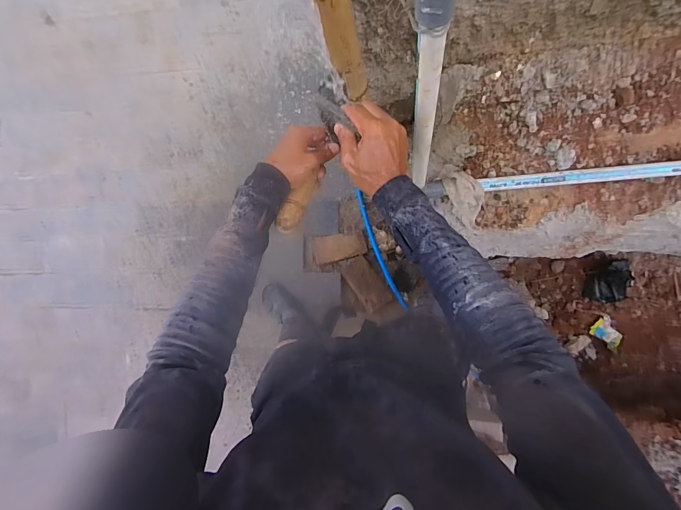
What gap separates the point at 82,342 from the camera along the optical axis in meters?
1.60

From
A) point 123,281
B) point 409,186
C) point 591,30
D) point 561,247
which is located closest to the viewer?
point 409,186

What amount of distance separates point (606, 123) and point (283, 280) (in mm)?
1153

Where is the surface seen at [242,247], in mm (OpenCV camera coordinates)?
(-114, -9, 413)

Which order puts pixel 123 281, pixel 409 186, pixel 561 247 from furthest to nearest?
pixel 123 281 → pixel 561 247 → pixel 409 186

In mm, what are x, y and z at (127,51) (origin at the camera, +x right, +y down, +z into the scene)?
(-987, -946, 1659)

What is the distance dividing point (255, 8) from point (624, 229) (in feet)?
5.57

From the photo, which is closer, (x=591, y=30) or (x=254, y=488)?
(x=254, y=488)

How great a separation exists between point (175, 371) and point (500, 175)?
2.146ft

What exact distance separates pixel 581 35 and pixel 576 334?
3.578ft

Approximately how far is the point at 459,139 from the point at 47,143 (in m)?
1.92

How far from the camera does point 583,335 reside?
52.63 inches

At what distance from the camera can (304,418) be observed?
340 millimetres

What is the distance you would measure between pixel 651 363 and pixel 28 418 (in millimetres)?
2560

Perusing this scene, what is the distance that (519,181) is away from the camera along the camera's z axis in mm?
679

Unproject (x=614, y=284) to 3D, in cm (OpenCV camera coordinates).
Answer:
(98.8, 10.5, 128.7)

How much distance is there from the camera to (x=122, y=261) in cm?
156.7

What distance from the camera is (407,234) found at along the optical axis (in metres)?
0.41

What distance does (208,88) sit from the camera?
5.189ft

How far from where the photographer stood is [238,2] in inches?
64.93

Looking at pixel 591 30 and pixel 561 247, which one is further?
pixel 561 247

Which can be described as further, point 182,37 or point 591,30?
point 182,37

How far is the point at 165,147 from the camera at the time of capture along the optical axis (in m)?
1.59
